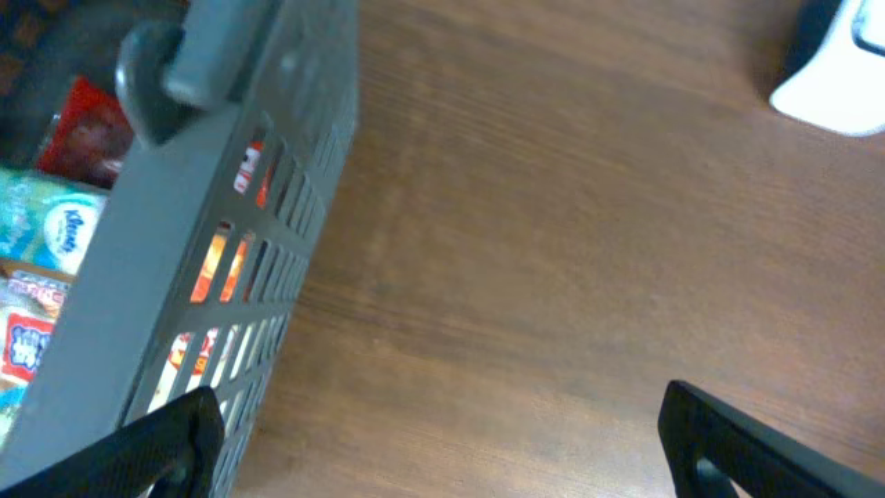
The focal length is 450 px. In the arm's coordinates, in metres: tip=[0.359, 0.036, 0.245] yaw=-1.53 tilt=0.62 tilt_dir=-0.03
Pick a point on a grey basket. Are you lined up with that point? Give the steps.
Grey basket: pixel (130, 310)
Where the gripper would land, going straight down: (424, 346)
Offset right in the picture ≈ -0.072 m
Offset up in the picture ≈ 0.020 m
Picture right, in the arm's axes = (cos(yaw), sin(yaw)) = (cos(-1.53), sin(-1.53)) = (0.041, -0.999)
Picture up, in the arm's axes = (-sin(yaw), cos(yaw)) = (0.999, 0.041)
Move = offset right × picture right + offset up × picture up = -0.072 × (0.041, -0.999) + 0.020 × (0.999, 0.041) = (0.017, 0.073) m
New position = tip + move = (0.359, 0.036) + (0.017, 0.073) = (0.376, 0.109) m
Length of the move = √(0.017² + 0.073²) = 0.075 m
Lined up (within 0.02 m)? 0.075 ≥ 0.02, so no
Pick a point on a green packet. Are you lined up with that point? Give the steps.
Green packet: pixel (50, 208)
Where the gripper would land, going straight down: (424, 346)
Offset right in the picture ≈ -0.181 m
Offset up in the picture ≈ 0.069 m
Picture right, in the arm's axes = (cos(yaw), sin(yaw)) = (cos(-1.53), sin(-1.53)) = (0.041, -0.999)
Picture up, in the arm's axes = (-sin(yaw), cos(yaw)) = (0.999, 0.041)
Move = offset right × picture right + offset up × picture up = -0.181 × (0.041, -0.999) + 0.069 × (0.999, 0.041) = (0.062, 0.184) m
New position = tip + move = (0.359, 0.036) + (0.062, 0.184) = (0.421, 0.220) m
Length of the move = √(0.062² + 0.184²) = 0.194 m
Lined up (within 0.02 m)? 0.194 ≥ 0.02, so no
